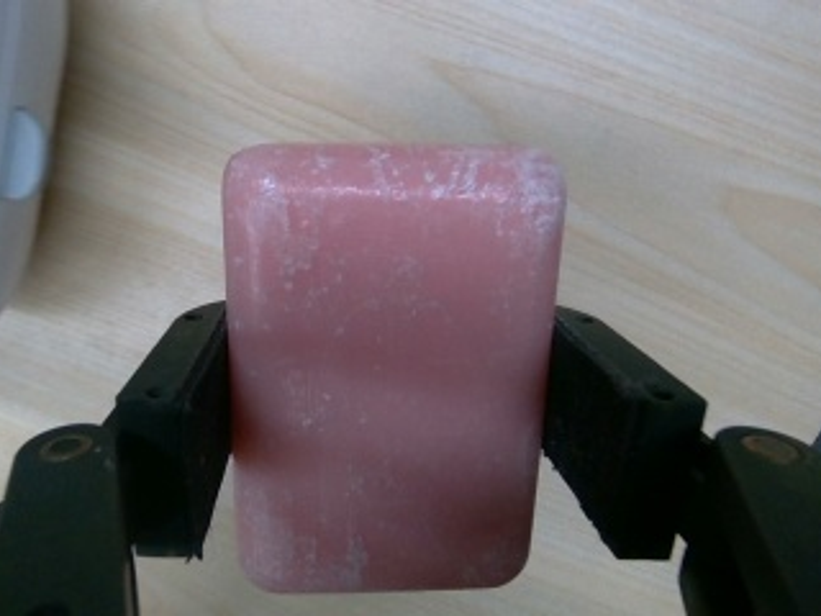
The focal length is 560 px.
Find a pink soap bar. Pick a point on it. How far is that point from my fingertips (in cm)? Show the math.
Where the fingertips would meet: at (379, 340), depth: about 11.2 cm
Pink soap bar: at (393, 239), depth: about 7.4 cm
Ahead = object depth - fingertip depth = 7.4 - 11.2 = -3.8 cm
Right of the fingertips: about -0.1 cm
Down from the fingertips: about -1.5 cm
Straight-line distance = sqrt(ahead^2 + right^2 + down^2) = sqrt((-3.8)^2 + (-0.1)^2 + (-1.5)^2) = 4.1 cm
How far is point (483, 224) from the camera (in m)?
0.073
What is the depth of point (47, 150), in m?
0.132
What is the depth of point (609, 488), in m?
0.074
